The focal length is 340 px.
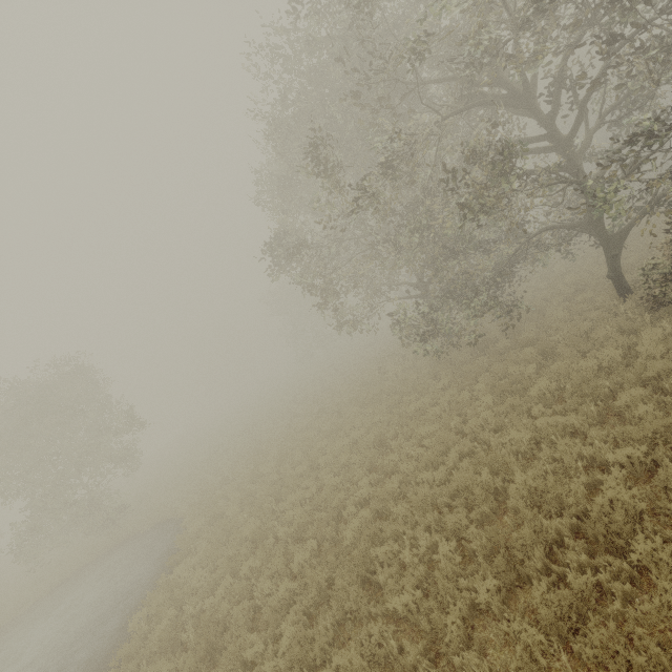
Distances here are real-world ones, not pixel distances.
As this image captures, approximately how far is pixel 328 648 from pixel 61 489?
66.4ft

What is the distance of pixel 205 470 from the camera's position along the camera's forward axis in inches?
877

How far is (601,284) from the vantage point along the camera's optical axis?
1501 cm

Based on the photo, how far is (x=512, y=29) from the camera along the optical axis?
8.54 metres

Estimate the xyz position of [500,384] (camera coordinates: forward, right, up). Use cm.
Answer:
(1048, 512, -152)

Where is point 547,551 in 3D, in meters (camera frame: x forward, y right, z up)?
(5.42, 3.41, -3.48)

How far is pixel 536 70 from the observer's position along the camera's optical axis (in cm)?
929

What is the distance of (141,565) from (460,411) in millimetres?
14992

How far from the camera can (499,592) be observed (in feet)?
17.7

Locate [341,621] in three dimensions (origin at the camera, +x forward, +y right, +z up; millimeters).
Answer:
(6289, 108, -5336)

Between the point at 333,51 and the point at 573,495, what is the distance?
15.7 metres

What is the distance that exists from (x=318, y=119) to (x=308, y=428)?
16.6 meters

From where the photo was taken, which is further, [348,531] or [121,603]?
[121,603]

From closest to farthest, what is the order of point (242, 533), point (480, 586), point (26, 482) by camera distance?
point (480, 586) < point (242, 533) < point (26, 482)

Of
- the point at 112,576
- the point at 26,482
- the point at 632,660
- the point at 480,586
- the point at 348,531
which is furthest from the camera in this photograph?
the point at 26,482

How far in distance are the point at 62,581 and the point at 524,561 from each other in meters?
24.1

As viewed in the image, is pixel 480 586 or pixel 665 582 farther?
pixel 480 586

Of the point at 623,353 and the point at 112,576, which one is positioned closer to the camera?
the point at 623,353

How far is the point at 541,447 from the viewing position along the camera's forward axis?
779cm

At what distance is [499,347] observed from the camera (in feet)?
45.8

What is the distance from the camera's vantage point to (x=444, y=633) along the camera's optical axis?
492 centimetres

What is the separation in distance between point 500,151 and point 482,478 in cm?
823

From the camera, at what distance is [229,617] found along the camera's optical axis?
775 centimetres
